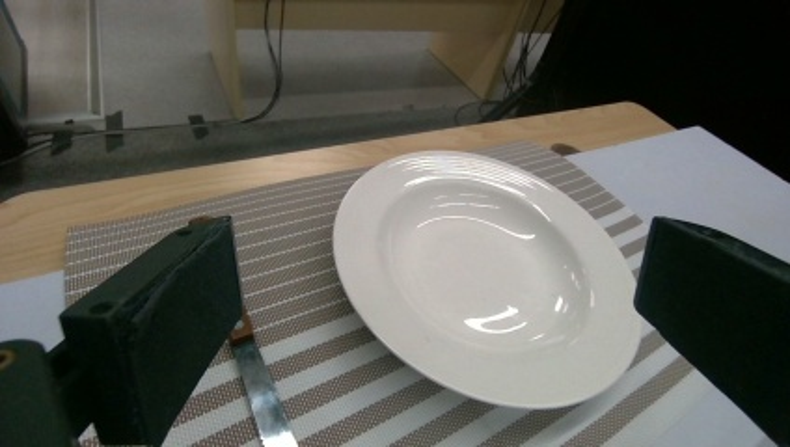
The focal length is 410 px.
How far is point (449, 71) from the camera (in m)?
2.177
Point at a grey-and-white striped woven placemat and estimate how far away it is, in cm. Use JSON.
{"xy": [360, 401], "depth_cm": 22.6}
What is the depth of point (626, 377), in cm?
27.0
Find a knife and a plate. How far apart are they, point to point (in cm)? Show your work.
Knife: at (248, 356), depth ≈ 22.7 cm
Plate: at (487, 278), depth ≈ 29.7 cm
Difference in the image plane ≈ 15.4 cm
Depth difference = 29.7 - 22.7 = 7.0 cm
Total distance = √(difference in the image plane² + depth difference²) = √(15.4² + 7.0²) = 16.9 cm
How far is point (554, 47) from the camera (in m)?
1.416
